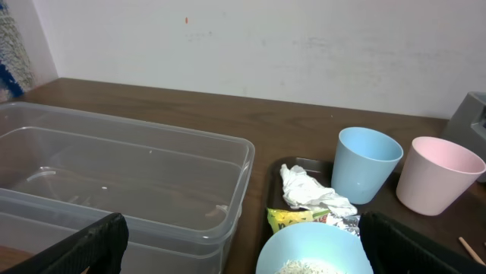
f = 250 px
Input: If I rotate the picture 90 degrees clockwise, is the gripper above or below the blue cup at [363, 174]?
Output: above
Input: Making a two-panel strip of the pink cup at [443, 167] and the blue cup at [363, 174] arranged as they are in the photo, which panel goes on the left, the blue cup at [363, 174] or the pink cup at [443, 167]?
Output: the blue cup
